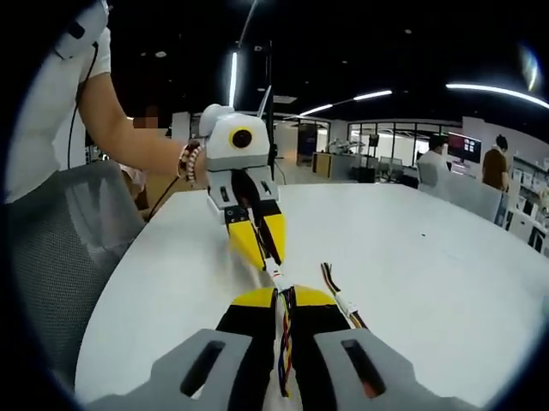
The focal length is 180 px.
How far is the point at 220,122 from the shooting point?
0.178m

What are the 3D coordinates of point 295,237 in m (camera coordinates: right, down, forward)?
(0.028, 0.052, 0.316)

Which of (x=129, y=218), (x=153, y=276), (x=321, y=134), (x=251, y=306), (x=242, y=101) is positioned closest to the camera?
(x=251, y=306)

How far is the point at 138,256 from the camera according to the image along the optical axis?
22.0 cm

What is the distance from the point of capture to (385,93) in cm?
327.3

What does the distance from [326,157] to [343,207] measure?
4688 millimetres

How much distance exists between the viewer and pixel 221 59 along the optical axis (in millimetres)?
2465

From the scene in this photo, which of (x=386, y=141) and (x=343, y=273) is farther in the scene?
(x=386, y=141)

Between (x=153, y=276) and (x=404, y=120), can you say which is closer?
(x=153, y=276)

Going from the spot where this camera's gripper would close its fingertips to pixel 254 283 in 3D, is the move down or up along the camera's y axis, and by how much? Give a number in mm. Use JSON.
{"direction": "down", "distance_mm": 35}

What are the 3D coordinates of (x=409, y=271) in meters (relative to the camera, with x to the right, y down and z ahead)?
(0.195, 0.095, 0.210)

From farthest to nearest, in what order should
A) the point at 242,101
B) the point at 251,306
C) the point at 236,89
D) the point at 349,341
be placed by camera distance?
the point at 242,101 > the point at 236,89 > the point at 251,306 > the point at 349,341

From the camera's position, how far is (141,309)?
0.434 ft

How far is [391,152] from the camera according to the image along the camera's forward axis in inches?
197.13

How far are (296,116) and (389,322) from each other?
613.2 cm

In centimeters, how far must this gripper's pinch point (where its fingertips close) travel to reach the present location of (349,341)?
7.9

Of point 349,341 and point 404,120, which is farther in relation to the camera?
point 404,120

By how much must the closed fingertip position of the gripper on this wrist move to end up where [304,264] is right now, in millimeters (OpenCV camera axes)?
(22, 23, 115)

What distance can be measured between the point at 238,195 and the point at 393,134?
21.286 ft

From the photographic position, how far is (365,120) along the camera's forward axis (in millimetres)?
5390

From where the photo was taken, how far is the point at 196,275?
20.5 centimetres

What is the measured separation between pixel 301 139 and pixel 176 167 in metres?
5.692

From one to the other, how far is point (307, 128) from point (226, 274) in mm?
5909

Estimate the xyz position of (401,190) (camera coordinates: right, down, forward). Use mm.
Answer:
(615, -89, 763)

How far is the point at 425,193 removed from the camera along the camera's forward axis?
2.507 feet

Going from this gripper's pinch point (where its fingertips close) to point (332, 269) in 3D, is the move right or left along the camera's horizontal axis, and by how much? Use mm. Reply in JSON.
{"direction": "right", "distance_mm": 60}

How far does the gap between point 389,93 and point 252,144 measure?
4.910 m
